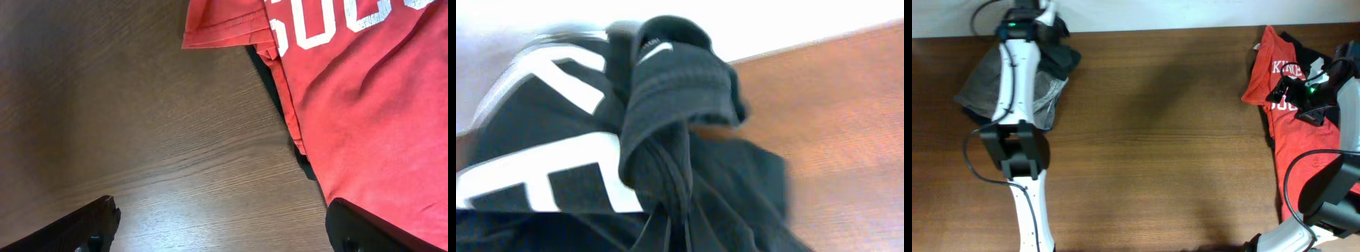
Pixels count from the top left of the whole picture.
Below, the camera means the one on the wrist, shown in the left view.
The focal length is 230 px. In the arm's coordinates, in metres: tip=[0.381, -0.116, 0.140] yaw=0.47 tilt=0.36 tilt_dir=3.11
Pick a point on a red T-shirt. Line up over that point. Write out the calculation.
Red T-shirt: pixel (364, 120)
Where the gripper would land: (268, 123)
Gap right in the image: about 0.077 m
Gap up in the image: about 0.018 m
Image right, in the arm's axes = (cos(yaw), sin(yaw)) = (cos(0.47), sin(0.47)) = (0.892, 0.453)
Image up, in the arm's axes = (-sin(yaw), cos(yaw)) = (-0.453, 0.892)
Move = gap right * image right + gap up * image up = 0.077 * (0.892, 0.453) + 0.018 * (-0.453, 0.892) = (0.061, 0.051) m
New position = tip + move = (0.381, -0.116) + (0.061, 0.051) = (0.442, -0.065) m
Length of the move = sqrt(0.061^2 + 0.051^2) = 0.080 m
Lined up already (within 0.02 m)? 0.080 >= 0.02, so no
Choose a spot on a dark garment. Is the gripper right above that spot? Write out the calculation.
Dark garment: pixel (269, 79)
Where the gripper would land: (268, 123)
Gap right in the image: about 0.001 m
Gap up in the image: about 0.046 m
Image right, in the arm's axes = (cos(yaw), sin(yaw)) = (cos(0.47), sin(0.47)) = (0.892, 0.453)
Image up, in the arm's axes = (-sin(yaw), cos(yaw)) = (-0.453, 0.892)
Move = gap right * image right + gap up * image up = 0.001 * (0.892, 0.453) + 0.046 * (-0.453, 0.892) = (-0.020, 0.041) m
New position = tip + move = (0.381, -0.116) + (-0.020, 0.041) = (0.361, -0.075) m
Length of the move = sqrt((-0.020)^2 + 0.041^2) = 0.046 m
Lined up (within 0.02 m)? 0.046 >= 0.02, so no
